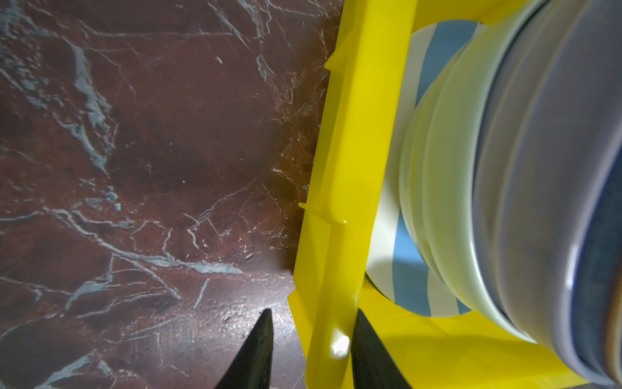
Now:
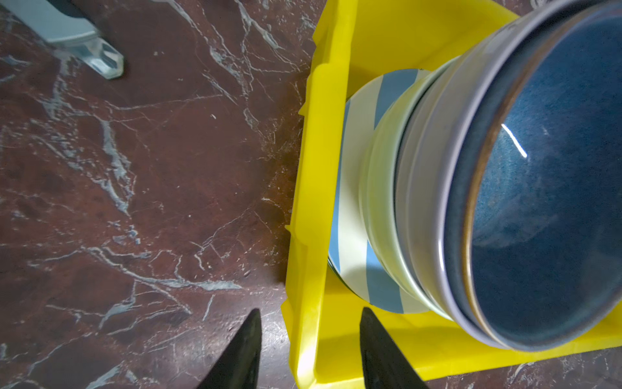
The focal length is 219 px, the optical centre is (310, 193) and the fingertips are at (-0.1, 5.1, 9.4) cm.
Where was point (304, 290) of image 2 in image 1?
[338, 278]
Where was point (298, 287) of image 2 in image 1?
[317, 275]
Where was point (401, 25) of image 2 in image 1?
out of view
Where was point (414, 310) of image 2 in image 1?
[444, 314]
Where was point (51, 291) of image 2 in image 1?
[4, 260]
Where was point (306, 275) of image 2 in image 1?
[343, 260]
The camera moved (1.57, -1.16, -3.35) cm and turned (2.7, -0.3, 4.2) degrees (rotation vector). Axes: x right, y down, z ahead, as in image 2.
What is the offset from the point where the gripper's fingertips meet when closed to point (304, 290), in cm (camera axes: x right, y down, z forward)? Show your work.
Same point in image 1: (338, 278)
Lens distortion: small
With the camera's turn undone = (338, 278) rotated by (-2.7, 0.3, -4.2) degrees = (346, 288)
Shift in x = 346 - 304 = 42 px
Pixels from centre = 346 - 310 = 36 px
Depth = (focal length × move right - pixels from centre × move ahead) / shift = (219 × 1.57 - 36 × (-3.35)) / 42 = (343.83 - (-120.6)) / 42 = 464.43 / 42 = 11.1 cm
Right of the camera ≈ -0.3 cm
Down from the camera ≈ 4.6 cm
From the fingertips = (right, down, depth) - fingertips = (-0.3, 4.6, 11.1) - (-0.1, 5.1, 9.4) = (-0.2, -0.5, 1.7) cm
Between the fingers? no
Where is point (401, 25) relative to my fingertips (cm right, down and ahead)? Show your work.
Same point in image 1: out of view, so can't triangulate
Estimated depth ≈ 16.5 cm
Right of the camera ≈ 6.9 cm
Down from the camera ≈ -12.0 cm
From the fingertips = (right, down, depth) - fingertips = (6.9, -12.0, 16.5) - (-0.1, 5.1, 9.4) = (7.0, -17.1, 7.1) cm
Between the fingers? no
